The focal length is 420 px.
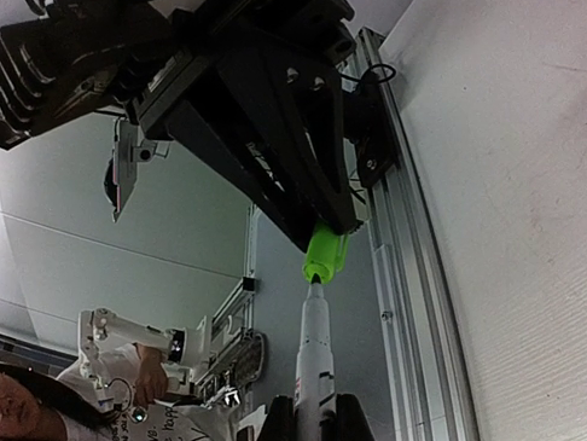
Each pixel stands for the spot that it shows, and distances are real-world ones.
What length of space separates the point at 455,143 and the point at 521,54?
117 millimetres

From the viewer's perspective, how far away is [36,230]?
1686 mm

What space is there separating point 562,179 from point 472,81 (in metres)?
0.175

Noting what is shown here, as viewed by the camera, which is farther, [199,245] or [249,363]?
[199,245]

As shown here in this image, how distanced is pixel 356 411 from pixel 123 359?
0.952 m

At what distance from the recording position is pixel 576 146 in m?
0.266

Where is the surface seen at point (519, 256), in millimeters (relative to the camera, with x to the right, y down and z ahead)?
(182, 31, 300)

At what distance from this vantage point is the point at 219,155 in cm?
15.1

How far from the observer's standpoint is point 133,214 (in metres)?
1.620

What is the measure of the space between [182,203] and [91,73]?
153.6 centimetres

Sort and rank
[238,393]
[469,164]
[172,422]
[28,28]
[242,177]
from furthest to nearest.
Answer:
[172,422], [238,393], [469,164], [242,177], [28,28]

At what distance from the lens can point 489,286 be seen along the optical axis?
32.3 cm

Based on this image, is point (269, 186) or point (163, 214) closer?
point (269, 186)

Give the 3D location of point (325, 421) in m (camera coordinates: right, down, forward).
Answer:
(0.007, 0.047, 0.089)

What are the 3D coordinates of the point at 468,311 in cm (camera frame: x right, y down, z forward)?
(15.3, 8.1, 34.0)

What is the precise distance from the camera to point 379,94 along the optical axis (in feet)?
1.862

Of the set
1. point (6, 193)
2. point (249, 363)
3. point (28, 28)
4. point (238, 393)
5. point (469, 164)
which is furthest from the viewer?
point (6, 193)

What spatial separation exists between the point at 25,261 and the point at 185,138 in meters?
2.245

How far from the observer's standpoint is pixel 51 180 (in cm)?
144.7

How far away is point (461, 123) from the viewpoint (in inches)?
16.02

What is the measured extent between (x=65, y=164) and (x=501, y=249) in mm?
1497

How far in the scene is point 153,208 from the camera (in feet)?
5.238
